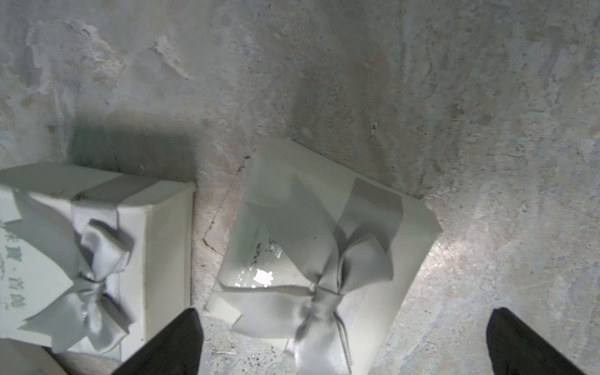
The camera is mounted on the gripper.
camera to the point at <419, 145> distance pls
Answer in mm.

Roughly 128mm.

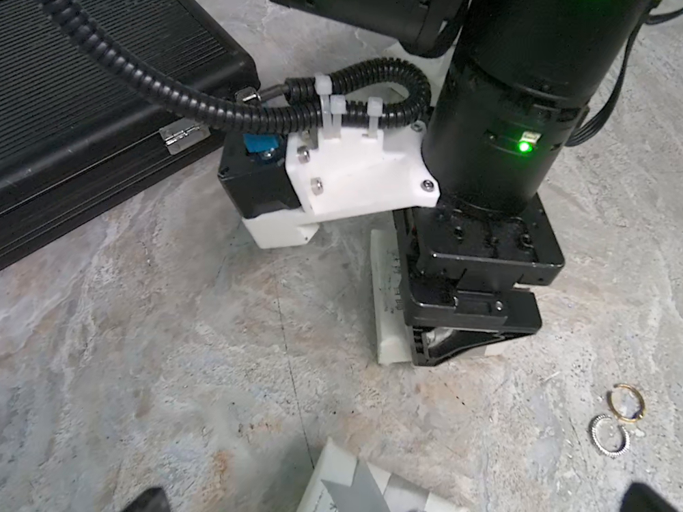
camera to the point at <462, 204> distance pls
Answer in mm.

Roughly 196mm.

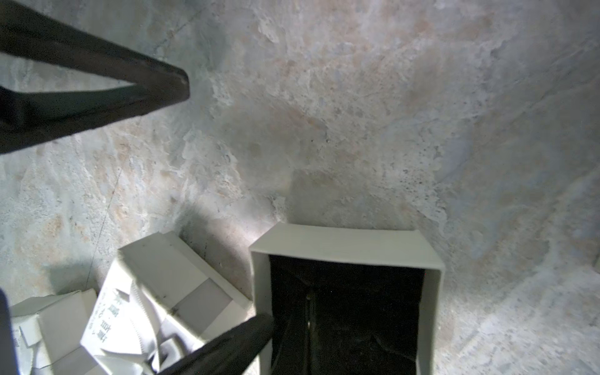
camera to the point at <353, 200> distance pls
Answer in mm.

Roughly 111mm.

